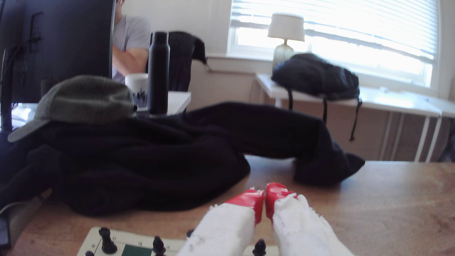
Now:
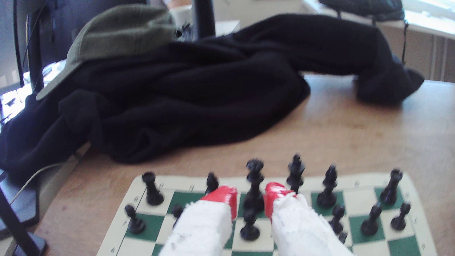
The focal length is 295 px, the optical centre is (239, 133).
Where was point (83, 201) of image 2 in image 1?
[46, 241]
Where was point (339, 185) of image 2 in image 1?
[267, 253]
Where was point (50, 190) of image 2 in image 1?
[18, 224]
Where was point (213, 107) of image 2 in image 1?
[161, 179]
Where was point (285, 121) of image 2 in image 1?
[224, 197]
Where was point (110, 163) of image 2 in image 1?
[70, 211]
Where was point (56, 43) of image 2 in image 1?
[26, 85]
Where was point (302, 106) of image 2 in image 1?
[241, 183]
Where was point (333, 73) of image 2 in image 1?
[272, 156]
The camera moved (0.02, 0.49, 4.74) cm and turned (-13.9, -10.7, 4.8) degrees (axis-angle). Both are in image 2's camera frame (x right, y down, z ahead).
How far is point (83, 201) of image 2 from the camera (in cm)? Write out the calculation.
In image 1: (46, 241)
Lens distortion: too large to triangulate
Depth ≈ 30.1 cm
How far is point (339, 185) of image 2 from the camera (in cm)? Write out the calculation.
In image 1: (267, 253)
Lens distortion: too large to triangulate
Depth ≈ 30.0 cm
